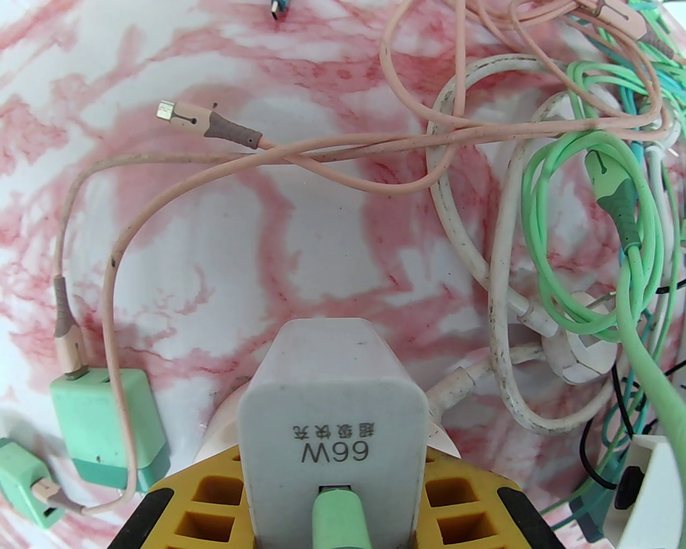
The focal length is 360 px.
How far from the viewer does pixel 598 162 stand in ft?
0.317

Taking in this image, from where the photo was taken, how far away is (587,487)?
0.443 ft

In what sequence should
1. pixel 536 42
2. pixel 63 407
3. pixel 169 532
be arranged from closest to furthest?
pixel 169 532 < pixel 63 407 < pixel 536 42

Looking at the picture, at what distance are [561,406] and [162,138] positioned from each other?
0.211m

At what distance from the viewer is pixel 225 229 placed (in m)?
0.122

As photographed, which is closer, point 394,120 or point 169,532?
point 169,532

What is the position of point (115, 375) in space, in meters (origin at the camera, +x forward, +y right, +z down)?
(0.102, -0.073, 0.034)

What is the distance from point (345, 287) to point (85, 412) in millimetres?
107

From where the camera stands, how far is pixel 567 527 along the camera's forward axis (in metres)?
0.154

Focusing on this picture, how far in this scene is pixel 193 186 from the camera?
0.114 m

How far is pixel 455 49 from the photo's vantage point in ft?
0.391

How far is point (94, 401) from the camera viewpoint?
0.324ft

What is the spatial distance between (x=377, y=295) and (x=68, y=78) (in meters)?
0.168

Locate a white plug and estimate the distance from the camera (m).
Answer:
[332, 407], 0.048 m

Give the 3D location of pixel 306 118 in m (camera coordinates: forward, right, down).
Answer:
(0.119, -0.009, -0.056)

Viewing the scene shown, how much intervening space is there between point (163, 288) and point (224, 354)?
0.033m

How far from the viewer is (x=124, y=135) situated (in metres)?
0.115
